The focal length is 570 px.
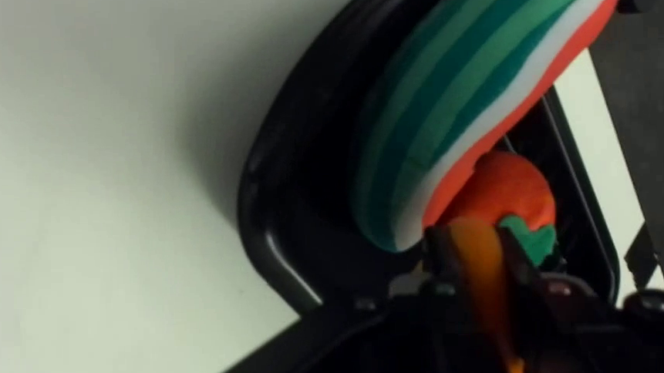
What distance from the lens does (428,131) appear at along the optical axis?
0.18 m

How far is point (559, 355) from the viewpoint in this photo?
0.10 m

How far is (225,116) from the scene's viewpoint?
193mm

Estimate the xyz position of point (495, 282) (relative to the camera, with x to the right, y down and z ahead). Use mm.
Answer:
(42, 25, 142)

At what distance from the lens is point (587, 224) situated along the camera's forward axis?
0.978 ft

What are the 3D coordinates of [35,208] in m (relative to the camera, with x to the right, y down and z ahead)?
(-0.083, 0.006, 0.165)

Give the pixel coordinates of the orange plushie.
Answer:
(485, 277)

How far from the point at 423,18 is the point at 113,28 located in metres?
0.10

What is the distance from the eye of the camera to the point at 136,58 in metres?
0.17

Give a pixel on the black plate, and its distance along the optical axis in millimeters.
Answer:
(321, 219), 218 millimeters

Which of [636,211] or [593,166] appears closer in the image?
[593,166]

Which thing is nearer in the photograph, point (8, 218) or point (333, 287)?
point (8, 218)

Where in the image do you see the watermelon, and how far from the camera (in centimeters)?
[474, 91], 17.1 centimeters

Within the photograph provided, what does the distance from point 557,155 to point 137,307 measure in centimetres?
19.9

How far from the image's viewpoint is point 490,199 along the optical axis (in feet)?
0.68

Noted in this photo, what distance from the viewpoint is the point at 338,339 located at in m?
0.11

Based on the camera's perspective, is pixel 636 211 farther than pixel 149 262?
Yes

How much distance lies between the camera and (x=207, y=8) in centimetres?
18.3

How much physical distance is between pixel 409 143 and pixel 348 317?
0.08 meters

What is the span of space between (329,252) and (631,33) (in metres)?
2.10
